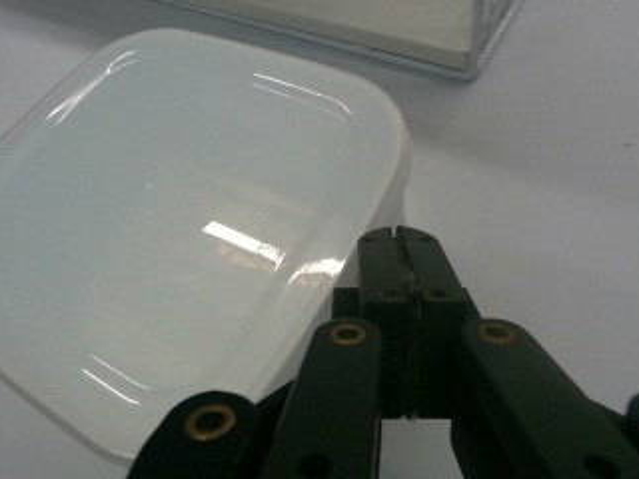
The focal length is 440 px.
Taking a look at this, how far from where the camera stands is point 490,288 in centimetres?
15.3

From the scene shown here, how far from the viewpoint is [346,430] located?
0.052 metres

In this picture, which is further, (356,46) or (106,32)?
(106,32)

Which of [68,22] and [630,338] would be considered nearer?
[630,338]

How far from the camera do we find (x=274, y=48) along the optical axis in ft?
0.793

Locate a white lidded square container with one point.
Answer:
(162,230)

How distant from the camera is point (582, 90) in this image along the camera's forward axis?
0.592 ft

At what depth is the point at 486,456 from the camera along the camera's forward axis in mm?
61

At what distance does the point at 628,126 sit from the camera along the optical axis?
16.8cm

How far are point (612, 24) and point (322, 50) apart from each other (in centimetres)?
14.1

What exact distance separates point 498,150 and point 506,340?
0.430 feet

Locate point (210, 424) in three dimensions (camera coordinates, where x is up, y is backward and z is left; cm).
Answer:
(-2.3, -5.6, 1.4)

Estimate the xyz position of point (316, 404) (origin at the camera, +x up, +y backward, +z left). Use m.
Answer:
(-0.022, -0.057, 0.000)

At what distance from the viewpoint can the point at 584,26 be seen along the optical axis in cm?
19.6

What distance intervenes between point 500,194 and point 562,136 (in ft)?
0.126

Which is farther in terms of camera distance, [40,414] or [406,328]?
[40,414]

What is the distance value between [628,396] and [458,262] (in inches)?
2.69

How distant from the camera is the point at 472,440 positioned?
67 millimetres
